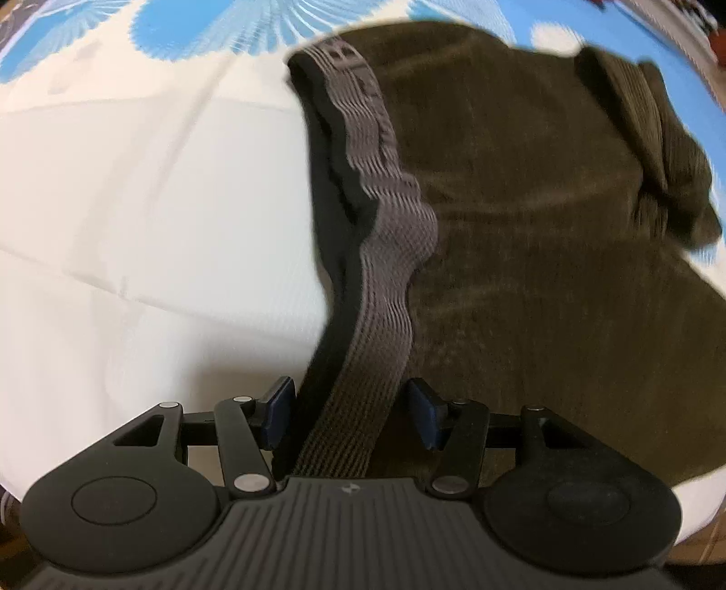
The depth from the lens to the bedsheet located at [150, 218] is 18.3 centimetres.
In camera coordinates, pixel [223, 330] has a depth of 18.2 centimetres.
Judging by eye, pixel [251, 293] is 18.7 centimetres from the camera.
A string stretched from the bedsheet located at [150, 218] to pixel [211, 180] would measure 4.7 centimetres.
